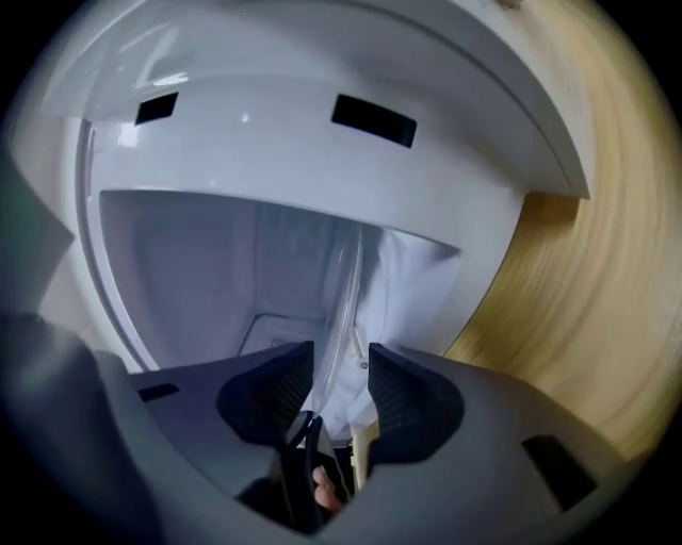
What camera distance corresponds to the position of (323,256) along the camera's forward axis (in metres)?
0.348

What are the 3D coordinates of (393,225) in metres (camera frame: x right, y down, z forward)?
(0.019, -0.016, 0.055)

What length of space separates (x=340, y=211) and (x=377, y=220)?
0.044 feet

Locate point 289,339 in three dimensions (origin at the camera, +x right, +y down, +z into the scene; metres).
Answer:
(-0.107, 0.147, 0.310)

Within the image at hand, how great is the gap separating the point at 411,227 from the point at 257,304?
1.394ft

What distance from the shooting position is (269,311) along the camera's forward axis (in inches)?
15.34

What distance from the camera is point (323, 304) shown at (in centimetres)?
39.6

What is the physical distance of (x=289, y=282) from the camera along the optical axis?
37.4 centimetres

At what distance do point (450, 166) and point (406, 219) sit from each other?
0.088 feet

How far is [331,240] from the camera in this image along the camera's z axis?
0.333m

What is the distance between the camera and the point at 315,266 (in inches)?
14.10

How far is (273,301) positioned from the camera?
1.269 feet

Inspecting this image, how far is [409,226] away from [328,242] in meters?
0.287

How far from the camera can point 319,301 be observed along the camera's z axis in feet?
1.288

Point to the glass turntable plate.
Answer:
(343, 303)
